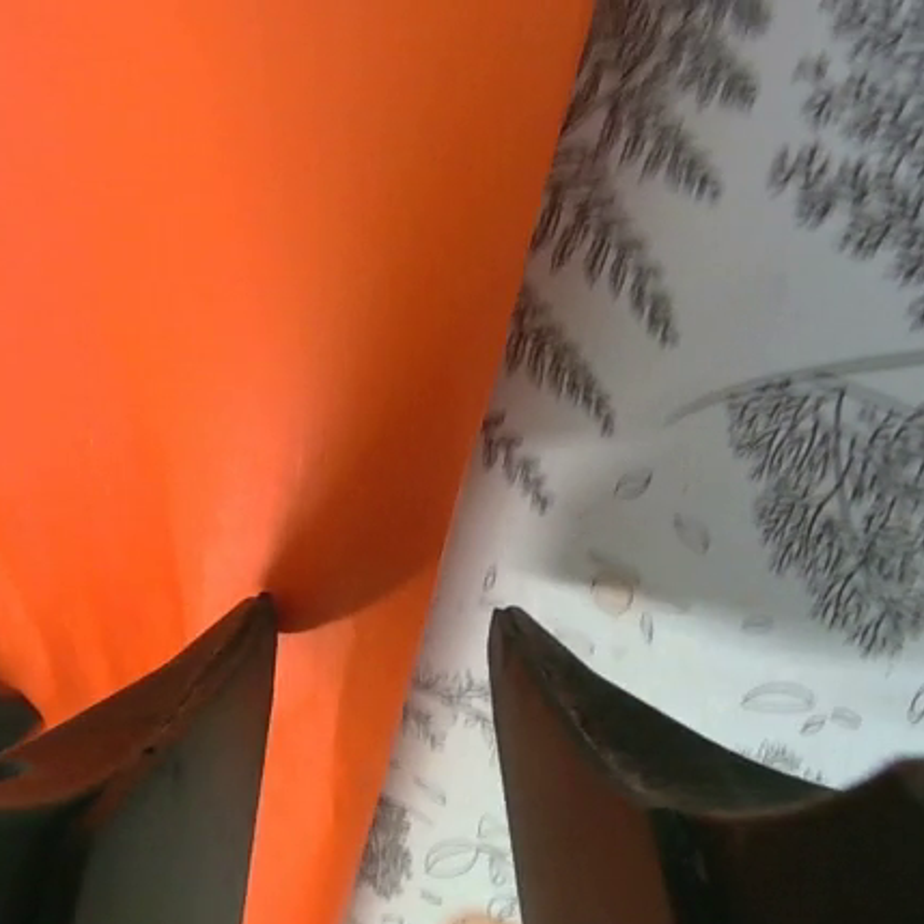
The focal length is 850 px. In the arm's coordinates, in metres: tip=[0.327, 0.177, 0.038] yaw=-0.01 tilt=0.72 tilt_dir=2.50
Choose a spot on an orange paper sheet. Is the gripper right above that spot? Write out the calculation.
Orange paper sheet: at (130, 289)
Spot straight below the gripper: (445, 570)
Offset right in the image ≈ -0.070 m
Offset up in the image ≈ 0.046 m
Image right, in the arm's axes = (cos(yaw), sin(yaw)) = (cos(-0.01), sin(-0.01)) = (1.000, -0.010)
Image up, in the arm's axes = (-sin(yaw), cos(yaw)) = (0.010, 1.000)
Move = offset right * image right + offset up * image up = -0.070 * (1.000, -0.010) + 0.046 * (0.010, 1.000) = (-0.070, 0.047) m
Target = tip + move = (0.327, 0.177) + (-0.070, 0.047) = (0.257, 0.224) m
Length of the move = sqrt((-0.070)^2 + 0.047^2) = 0.084 m
Lined up (within 0.02 m)? 0.084 >= 0.02, so no
